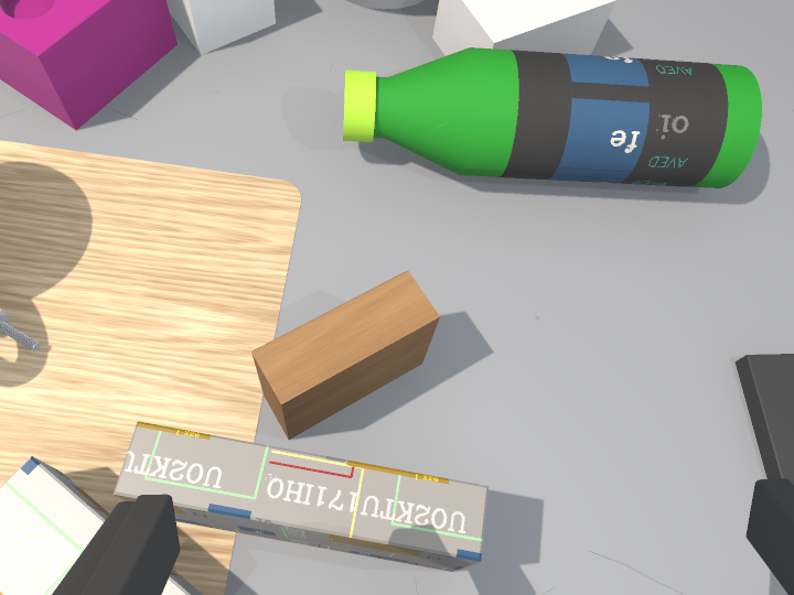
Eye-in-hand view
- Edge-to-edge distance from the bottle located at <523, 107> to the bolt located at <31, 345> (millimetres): 148
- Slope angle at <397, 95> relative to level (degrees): 29
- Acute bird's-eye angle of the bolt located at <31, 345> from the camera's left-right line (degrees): 29
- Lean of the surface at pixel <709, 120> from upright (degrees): 55
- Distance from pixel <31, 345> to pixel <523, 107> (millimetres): 215
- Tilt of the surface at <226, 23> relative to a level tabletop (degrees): 90
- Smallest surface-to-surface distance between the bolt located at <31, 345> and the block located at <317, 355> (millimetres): 88
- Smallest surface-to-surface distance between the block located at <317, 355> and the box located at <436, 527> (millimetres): 14
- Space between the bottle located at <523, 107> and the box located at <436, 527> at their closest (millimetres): 138
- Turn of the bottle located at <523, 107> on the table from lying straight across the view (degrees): 0
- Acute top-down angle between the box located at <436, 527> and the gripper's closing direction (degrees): 11
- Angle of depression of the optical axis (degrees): 65
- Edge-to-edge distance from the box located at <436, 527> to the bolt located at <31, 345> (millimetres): 68
